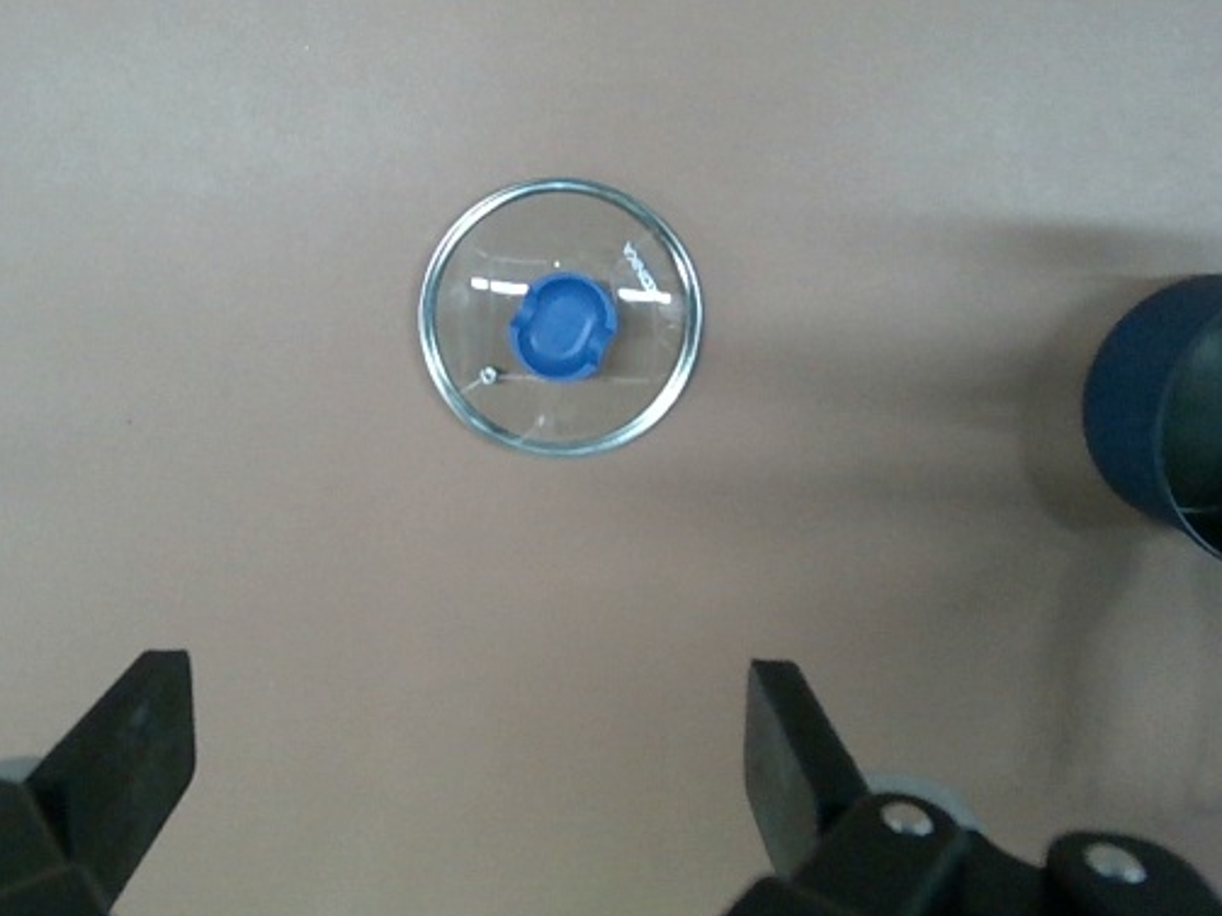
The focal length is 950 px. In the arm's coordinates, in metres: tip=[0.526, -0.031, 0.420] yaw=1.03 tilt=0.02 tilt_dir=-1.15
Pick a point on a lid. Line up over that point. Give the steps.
Lid: pixel (562, 292)
Where the gripper would land: (522, 385)
Error right in the image ≈ 0.025 m
Error up in the image ≈ 0.059 m
Image right, in the arm's axes = (cos(yaw), sin(yaw)) = (cos(1.03), sin(1.03)) = (0.515, 0.857)
Image up, in the arm's axes = (-sin(yaw), cos(yaw)) = (-0.857, 0.515)
Move = error right · image right + error up · image up = 0.025 · (0.515, 0.857) + 0.059 · (-0.857, 0.515) = (-0.038, 0.052) m
Target = tip + move = (0.526, -0.031) + (-0.038, 0.052) = (0.488, 0.021) m
Length of the move = √((-0.038)² + 0.052²) = 0.064 m
Lined up before the move (within 0.02 m)? 0.064 ≥ 0.02, so no
